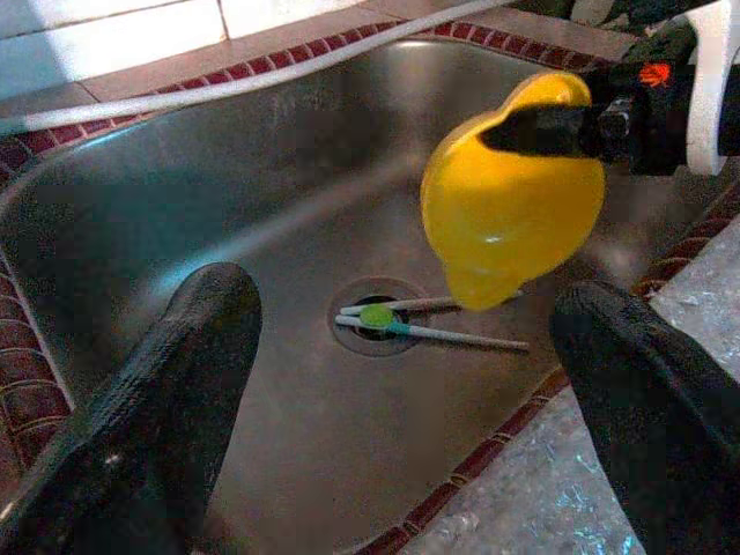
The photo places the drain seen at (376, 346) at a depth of 37 cm.
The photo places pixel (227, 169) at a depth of 39 cm.
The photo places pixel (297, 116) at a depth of 41 cm.
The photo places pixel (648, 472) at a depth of 7 cm.
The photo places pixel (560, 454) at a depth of 12 cm.
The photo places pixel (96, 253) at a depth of 33 cm.
